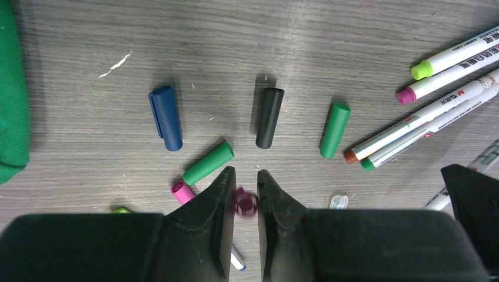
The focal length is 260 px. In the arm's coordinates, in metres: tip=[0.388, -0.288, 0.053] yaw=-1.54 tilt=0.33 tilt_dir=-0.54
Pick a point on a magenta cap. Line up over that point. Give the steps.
Magenta cap: pixel (406, 96)
Spot straight below the gripper: (237, 141)
Gap right in the image ≈ 0.109 m
Gap up in the image ≈ 0.031 m
Image right, in the arm's axes = (cos(yaw), sin(yaw)) = (cos(-1.54), sin(-1.54)) = (0.031, -1.000)
Image up, in the arm's axes = (-sin(yaw), cos(yaw)) = (1.000, 0.031)
Move = gap right × image right + gap up × image up = 0.109 × (0.031, -1.000) + 0.031 × (1.000, 0.031) = (0.034, -0.108) m
Goal = tip + move = (0.388, -0.288) + (0.034, -0.108) = (0.422, -0.396) m
Length of the move = √(0.034² + (-0.108)²) = 0.113 m
Already lined up (within 0.02 m)? 0.113 ≥ 0.02, so no
